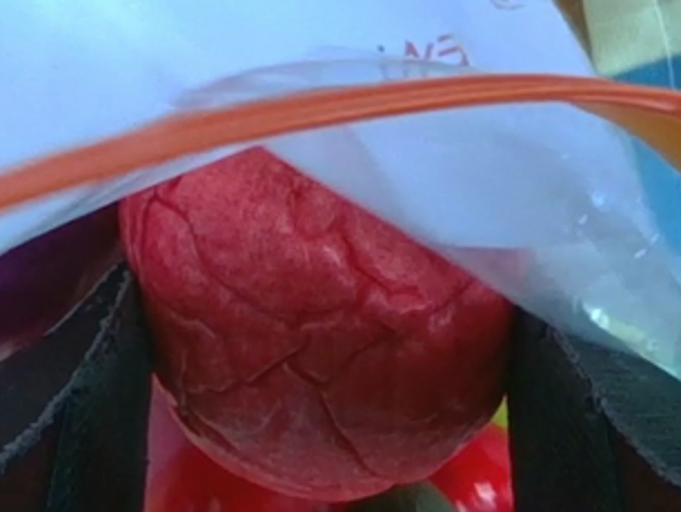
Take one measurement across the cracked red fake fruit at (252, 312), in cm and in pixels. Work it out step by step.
Actual span ≈ 5.3 cm
Opposite edges: (123, 235), (467, 442)
Span in pixels = √((467 − 123)² + (442 − 235)²) = 401 px
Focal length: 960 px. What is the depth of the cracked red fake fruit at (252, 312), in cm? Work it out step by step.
Distance = focal length × actual span ÷ span in pixels = 960 × 5.3 ÷ 401 = 12.7 cm
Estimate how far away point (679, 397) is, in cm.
9.3
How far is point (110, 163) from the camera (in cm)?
9.7
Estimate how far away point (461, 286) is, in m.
0.119
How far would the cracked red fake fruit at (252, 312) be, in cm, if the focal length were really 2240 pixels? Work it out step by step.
Distance = focal length × actual span ÷ span in pixels = 2240 × 5.3 ÷ 401 = 29.6 cm
